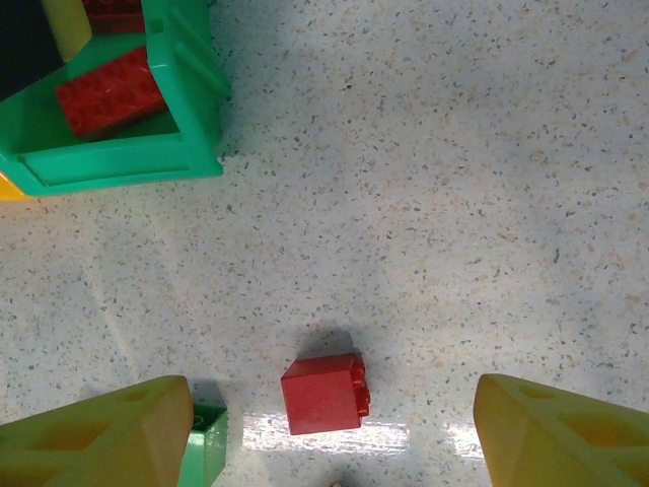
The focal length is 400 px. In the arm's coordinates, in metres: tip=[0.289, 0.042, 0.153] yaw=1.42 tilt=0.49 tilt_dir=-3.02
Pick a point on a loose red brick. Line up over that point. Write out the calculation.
Loose red brick: at (325, 395)
Going straight down, the gripper lands at: (365, 309)
Gap right in the image ≈ -0.020 m
Gap up in the image ≈ -0.040 m
Image right, in the arm's axes = (cos(yaw), sin(yaw)) = (cos(1.42), sin(1.42)) = (0.150, 0.989)
Image up, in the arm's axes = (-sin(yaw), cos(yaw)) = (-0.989, 0.150)
Move = gap right * image right + gap up * image up = -0.020 * (0.150, 0.989) + (-0.040) * (-0.989, 0.150) = (0.037, -0.026) m
New position = tip + move = (0.289, 0.042) + (0.037, -0.026) = (0.326, 0.016) m
Distance to move = sqrt(0.037^2 + (-0.026)^2) = 0.045 m
Lined up before moving (within 0.02 m)? 0.045 >= 0.02, so no
